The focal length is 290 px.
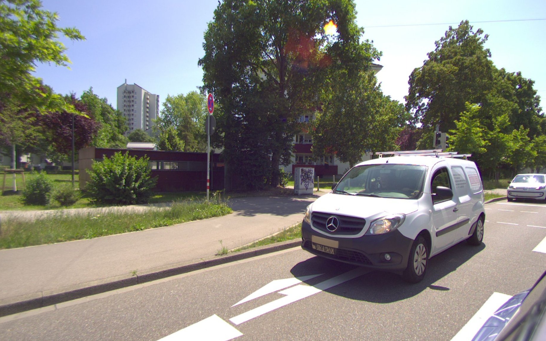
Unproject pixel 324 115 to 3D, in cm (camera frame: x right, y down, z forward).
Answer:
(516, -532, 2974)

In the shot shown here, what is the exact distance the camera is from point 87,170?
1167cm

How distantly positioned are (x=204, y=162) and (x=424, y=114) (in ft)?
78.9

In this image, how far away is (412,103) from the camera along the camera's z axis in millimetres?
33802

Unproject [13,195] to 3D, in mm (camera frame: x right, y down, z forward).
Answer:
(-11760, 1114, 13005)

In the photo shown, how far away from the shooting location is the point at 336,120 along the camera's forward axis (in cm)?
2570

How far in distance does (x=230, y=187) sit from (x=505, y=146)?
25275 mm

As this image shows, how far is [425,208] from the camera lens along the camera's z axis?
4.18 meters

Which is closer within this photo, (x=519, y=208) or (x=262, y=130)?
(x=519, y=208)

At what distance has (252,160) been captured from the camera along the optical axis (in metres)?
14.8

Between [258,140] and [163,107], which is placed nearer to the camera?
[258,140]

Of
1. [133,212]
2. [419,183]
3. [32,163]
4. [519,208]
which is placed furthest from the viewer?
[32,163]

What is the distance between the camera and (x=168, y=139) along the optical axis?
31.1m

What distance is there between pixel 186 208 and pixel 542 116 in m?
59.1

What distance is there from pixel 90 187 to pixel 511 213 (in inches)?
591

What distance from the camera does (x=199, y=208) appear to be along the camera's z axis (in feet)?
27.7

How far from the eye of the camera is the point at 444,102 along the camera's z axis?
28701 millimetres

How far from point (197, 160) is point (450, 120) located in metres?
27.6

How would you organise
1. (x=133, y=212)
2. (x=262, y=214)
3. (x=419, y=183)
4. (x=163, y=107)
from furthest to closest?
(x=163, y=107) > (x=262, y=214) > (x=133, y=212) > (x=419, y=183)

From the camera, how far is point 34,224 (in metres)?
5.46

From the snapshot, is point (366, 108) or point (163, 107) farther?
point (163, 107)

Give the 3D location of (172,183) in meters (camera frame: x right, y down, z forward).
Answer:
(-5.58, 0.71, 16.24)

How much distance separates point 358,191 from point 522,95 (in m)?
59.9
